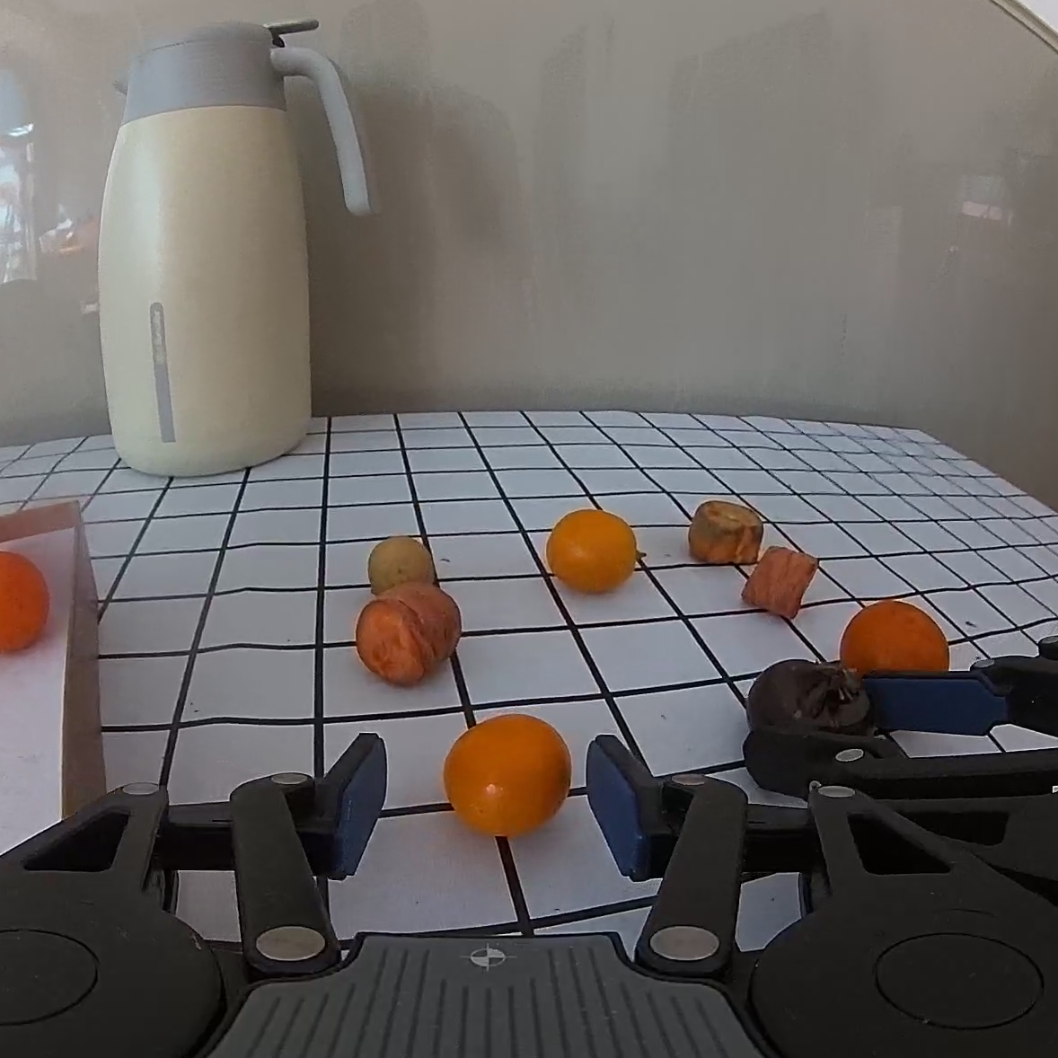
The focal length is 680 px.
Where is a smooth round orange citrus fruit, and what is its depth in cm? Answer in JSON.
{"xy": [590, 545], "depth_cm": 26.1}
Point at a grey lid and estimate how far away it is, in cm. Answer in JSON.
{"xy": [216, 63], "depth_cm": 25.6}
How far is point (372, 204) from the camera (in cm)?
32.8
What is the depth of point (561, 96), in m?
0.402
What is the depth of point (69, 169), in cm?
35.5
